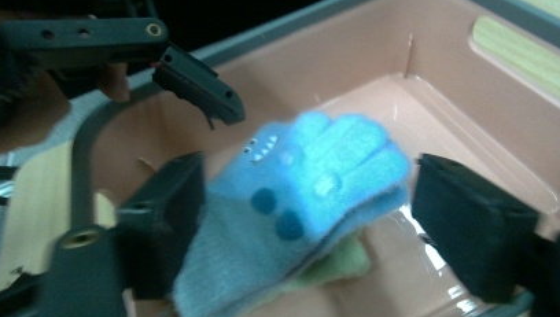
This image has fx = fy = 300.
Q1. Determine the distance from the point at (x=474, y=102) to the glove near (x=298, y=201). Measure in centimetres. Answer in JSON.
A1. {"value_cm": 16.7}

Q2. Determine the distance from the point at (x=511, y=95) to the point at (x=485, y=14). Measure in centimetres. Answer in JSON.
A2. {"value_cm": 5.4}

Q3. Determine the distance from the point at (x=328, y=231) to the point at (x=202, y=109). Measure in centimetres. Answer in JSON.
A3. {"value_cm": 8.0}

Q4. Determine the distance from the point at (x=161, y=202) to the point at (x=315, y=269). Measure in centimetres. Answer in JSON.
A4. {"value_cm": 10.8}

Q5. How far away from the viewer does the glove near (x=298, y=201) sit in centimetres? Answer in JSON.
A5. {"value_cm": 14.4}

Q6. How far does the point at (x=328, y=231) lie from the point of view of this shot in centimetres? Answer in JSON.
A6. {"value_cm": 13.7}

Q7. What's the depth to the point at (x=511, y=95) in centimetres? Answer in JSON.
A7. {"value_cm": 19.0}

